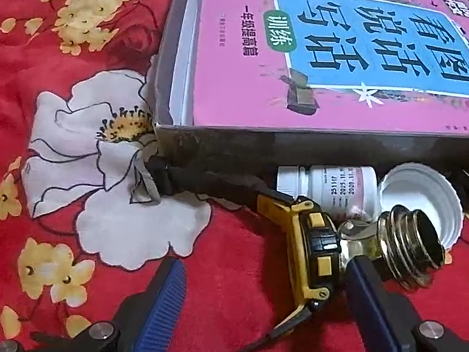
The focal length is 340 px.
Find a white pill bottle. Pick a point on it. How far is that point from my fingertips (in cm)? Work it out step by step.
Where the fingertips would meet: at (266, 263), depth ≈ 13.1 cm
White pill bottle: at (346, 193), depth ≈ 15.1 cm
Ahead = object depth − fingertip depth = 15.1 − 13.1 = 2.0 cm
Right of the fingertips ≈ 3.6 cm
Down from the fingertips ≈ -2.6 cm
Distance = √(ahead² + right² + down²) = √(2.0² + 3.6² + (-2.6)²) = 4.9 cm
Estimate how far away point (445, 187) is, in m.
0.168
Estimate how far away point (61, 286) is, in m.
0.124
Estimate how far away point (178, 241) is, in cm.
14.5
